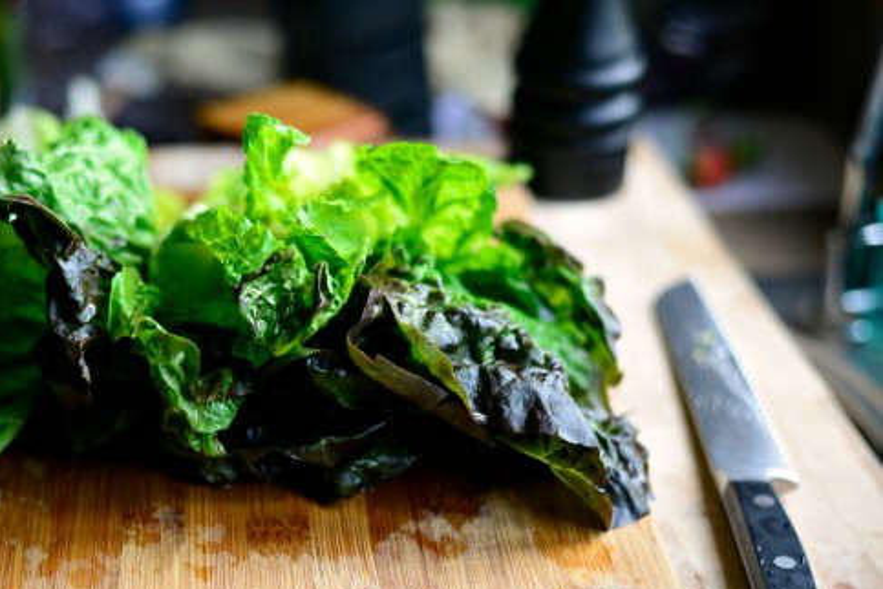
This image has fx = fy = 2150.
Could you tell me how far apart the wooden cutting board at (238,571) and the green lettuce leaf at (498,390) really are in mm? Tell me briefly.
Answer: Just about 112mm.
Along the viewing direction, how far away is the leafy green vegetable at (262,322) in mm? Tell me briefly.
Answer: Around 750mm.
